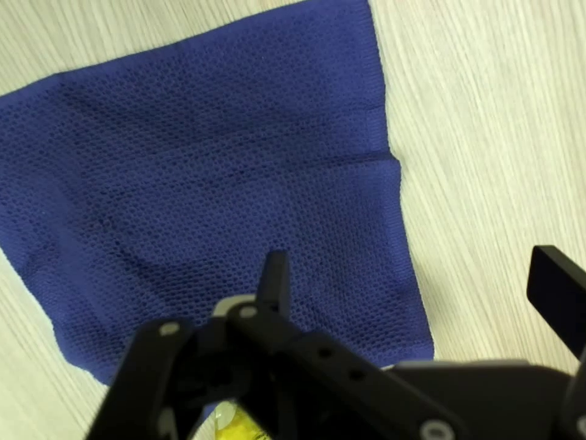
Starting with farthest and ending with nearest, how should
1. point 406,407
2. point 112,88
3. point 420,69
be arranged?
point 112,88 > point 420,69 > point 406,407

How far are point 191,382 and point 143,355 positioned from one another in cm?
1.3

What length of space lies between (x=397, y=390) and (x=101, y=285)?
335 millimetres

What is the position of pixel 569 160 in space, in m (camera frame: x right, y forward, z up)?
(0.212, 0.327, 0.046)

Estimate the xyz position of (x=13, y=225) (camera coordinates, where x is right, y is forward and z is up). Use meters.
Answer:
(-0.228, 0.382, -0.004)

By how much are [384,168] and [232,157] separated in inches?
4.34

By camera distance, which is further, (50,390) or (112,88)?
(50,390)

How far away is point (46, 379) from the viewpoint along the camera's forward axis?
1.430 feet

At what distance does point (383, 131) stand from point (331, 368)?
0.880 feet

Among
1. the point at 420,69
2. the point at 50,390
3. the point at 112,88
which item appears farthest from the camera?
the point at 50,390

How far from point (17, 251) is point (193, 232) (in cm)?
16.1

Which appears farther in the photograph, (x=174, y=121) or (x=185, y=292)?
(x=185, y=292)

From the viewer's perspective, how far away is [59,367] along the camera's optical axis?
43.0 cm

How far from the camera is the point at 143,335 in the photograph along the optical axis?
0.350 feet

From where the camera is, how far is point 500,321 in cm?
37.7

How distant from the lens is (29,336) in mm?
421

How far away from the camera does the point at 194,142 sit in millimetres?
320

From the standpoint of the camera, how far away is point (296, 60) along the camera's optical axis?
0.317 metres

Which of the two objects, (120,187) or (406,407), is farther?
(120,187)

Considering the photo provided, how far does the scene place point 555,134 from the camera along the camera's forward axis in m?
0.322

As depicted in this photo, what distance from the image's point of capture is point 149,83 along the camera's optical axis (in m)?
0.333

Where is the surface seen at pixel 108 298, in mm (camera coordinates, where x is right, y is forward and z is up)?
(-145, 365, -62)

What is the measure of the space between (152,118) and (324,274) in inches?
6.74
